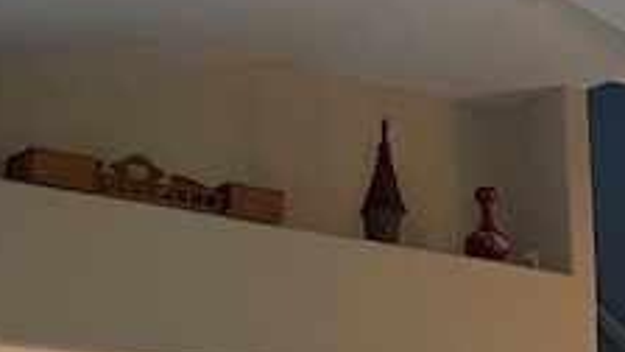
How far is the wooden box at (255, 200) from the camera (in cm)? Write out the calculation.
Edges: (217, 194), (285, 207)
Actual size: about 24.3 cm
Size in the image = sqrt((285 - 217)^2 + (207 - 194)^2) = 69 px
Focal length: about 1310 px
Distance = focal length * actual size / size in the image = 1310 * 24.3 / 69 = 461.3 cm
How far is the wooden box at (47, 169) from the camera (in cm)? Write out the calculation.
Edges: (6, 159), (101, 176)
Actual size: about 30.5 cm
Size in the image = sqrt((101 - 6)^2 + (176 - 159)^2) = 97 px
Distance = focal length * actual size / size in the image = 1310 * 30.5 / 97 = 411.9 cm
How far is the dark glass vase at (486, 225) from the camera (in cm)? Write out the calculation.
Edges: (496, 188), (482, 260)
Actual size: about 28.6 cm
Size in the image = sqrt((496 - 482)^2 + (260 - 188)^2) = 73 px
Distance = focal length * actual size / size in the image = 1310 * 28.6 / 73 = 513.2 cm
